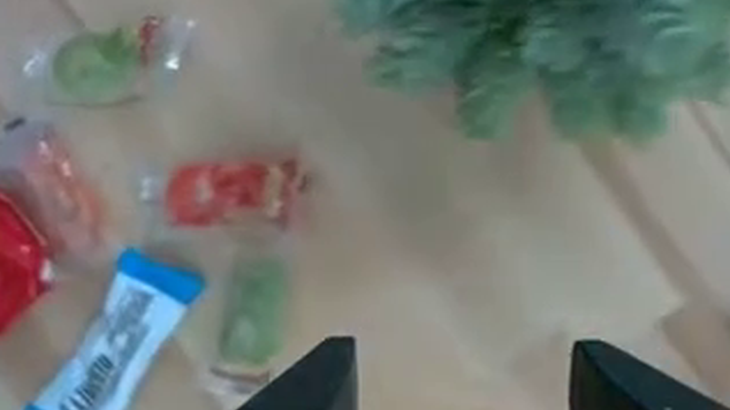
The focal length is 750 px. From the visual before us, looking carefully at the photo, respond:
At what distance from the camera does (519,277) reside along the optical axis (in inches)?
11.56

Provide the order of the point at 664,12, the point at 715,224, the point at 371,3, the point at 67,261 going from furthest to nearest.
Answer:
1. the point at 67,261
2. the point at 715,224
3. the point at 371,3
4. the point at 664,12

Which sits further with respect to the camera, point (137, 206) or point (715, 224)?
point (137, 206)

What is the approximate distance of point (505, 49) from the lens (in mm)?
190

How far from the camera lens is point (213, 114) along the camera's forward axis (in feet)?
0.999

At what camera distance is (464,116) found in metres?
0.214

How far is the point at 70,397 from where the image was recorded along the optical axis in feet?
0.988

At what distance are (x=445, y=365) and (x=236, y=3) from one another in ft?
0.541

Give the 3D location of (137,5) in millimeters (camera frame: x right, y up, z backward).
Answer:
(-89, 78, -306)

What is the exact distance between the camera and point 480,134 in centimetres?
21.7

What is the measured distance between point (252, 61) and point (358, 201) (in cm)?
6.9

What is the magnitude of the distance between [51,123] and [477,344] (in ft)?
0.632

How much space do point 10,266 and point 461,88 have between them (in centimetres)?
19.6

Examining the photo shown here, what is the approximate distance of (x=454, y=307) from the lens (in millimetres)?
297

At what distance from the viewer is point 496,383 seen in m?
0.296

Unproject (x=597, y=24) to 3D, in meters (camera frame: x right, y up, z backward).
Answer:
(0.054, 0.042, -0.173)

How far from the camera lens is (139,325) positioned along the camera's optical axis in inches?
11.65

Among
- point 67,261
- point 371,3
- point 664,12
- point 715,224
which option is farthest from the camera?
point 67,261

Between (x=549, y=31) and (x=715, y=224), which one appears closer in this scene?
(x=549, y=31)

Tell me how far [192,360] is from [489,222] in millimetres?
134

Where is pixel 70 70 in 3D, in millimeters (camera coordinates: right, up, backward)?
(-116, 53, -308)
